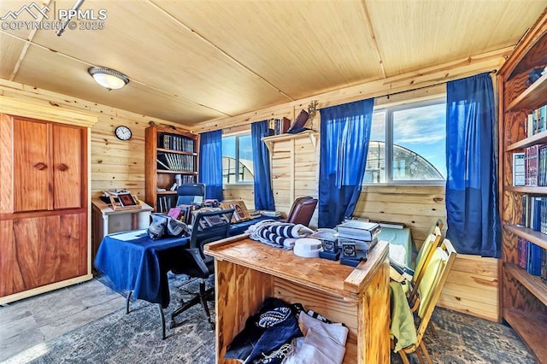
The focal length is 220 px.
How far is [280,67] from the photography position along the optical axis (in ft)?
7.62

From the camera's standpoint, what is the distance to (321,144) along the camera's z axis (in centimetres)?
288

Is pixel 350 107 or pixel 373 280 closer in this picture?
pixel 373 280

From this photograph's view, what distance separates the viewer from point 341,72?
244 centimetres

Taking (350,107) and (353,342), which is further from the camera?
(350,107)

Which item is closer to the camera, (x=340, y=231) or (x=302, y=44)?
(x=340, y=231)

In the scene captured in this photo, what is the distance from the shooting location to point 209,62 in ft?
7.34

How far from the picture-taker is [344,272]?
2.65 feet

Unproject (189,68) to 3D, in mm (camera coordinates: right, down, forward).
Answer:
(-890, -1197, 2355)

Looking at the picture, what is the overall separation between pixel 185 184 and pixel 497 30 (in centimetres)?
391

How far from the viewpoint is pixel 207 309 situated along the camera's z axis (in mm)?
1982

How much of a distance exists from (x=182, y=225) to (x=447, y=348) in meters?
2.30

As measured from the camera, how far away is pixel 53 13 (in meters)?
1.61

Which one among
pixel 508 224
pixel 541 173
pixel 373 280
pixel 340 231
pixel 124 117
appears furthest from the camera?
pixel 124 117

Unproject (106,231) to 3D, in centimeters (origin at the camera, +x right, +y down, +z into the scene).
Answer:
(-221, 66, 295)

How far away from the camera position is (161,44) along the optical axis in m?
1.93

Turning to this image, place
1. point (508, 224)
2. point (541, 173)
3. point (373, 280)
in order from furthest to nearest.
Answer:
point (508, 224), point (541, 173), point (373, 280)

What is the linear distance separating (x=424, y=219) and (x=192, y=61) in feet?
9.36

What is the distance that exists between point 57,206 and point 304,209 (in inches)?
110

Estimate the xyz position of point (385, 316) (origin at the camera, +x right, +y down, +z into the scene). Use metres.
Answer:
(0.50, 0.61, 1.00)

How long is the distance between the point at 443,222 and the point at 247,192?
8.93 feet

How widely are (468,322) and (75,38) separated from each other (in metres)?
4.15

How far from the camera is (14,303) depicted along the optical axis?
225 cm
